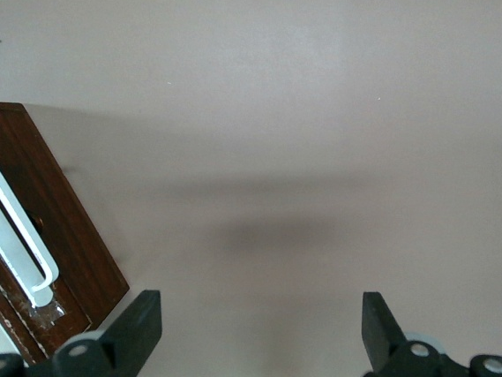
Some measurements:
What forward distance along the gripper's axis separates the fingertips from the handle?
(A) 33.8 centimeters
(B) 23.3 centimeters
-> (B) 23.3 centimeters
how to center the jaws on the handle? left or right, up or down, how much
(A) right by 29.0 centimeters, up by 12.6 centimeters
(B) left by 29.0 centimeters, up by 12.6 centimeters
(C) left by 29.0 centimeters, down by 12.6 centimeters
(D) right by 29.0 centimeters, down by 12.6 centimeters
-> (C) left by 29.0 centimeters, down by 12.6 centimeters
